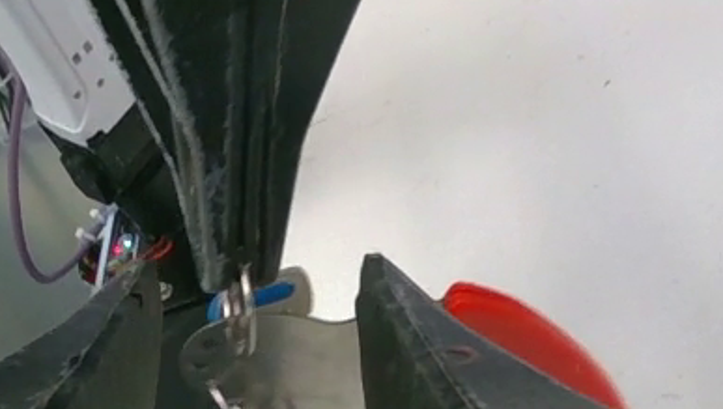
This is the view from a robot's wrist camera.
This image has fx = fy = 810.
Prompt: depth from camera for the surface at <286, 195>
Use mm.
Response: 163 millimeters.

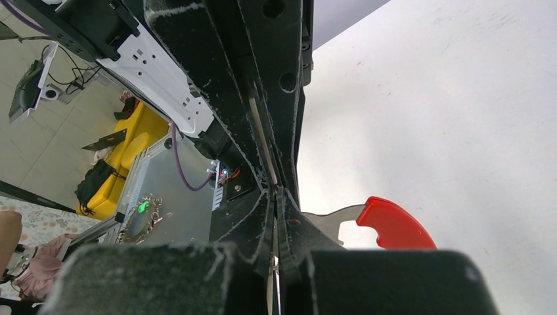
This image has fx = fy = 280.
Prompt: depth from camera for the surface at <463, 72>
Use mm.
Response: 442 millimeters.

